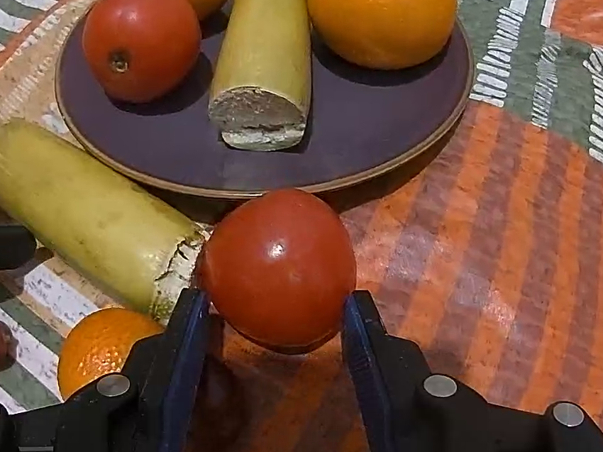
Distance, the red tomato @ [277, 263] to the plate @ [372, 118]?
8.5 centimeters
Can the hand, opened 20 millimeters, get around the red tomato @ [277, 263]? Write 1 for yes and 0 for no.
0
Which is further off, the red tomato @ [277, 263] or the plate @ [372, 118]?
the plate
